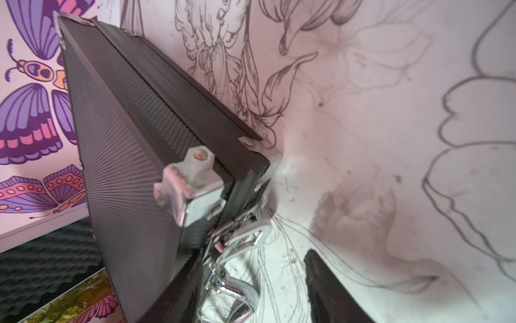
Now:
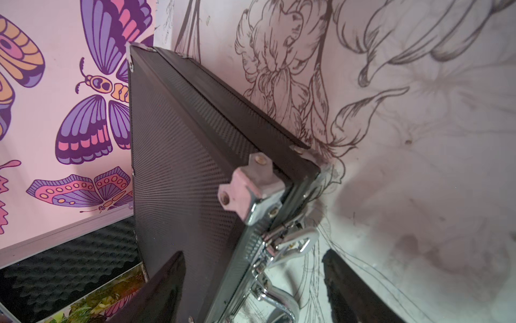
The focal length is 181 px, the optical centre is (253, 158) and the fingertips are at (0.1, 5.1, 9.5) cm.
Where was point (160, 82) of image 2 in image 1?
[89, 63]
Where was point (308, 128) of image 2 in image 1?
[243, 101]
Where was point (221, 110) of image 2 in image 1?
[162, 94]
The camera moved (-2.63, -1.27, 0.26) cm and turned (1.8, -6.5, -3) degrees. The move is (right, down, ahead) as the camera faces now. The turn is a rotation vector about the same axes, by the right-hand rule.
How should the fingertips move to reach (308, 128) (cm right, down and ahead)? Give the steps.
In image 1: (243, 101)
Lens distortion: small
Without the rotation = (243, 101) rotated by (-1.8, 6.5, 3) degrees = (266, 107)
Disparity in x = 266 - 308 = -42 px
Pixels from centre = 266 - 253 = 13 px
Depth = (focal length * move right - pixels from centre * move ahead) / disparity = (181 * (-2.63) - 13 * 0.26) / (-42) = (-476.03 - 3.38) / (-42) = -479.41 / (-42) = 11.4 cm
Right of the camera = (x - centre x) * depth / focal length = (308 - 253) * 11.4 / 181 = 3.5 cm
Down from the camera = (y - centre y) * depth / focal length = (128 - 158) * 11.4 / 181 = -1.9 cm
Offset = (right, down, depth) - fingertips = (3.5, -1.9, 11.4) - (0.1, 5.1, 9.5) = (3.4, -7.0, 1.9) cm
Between the fingers? no
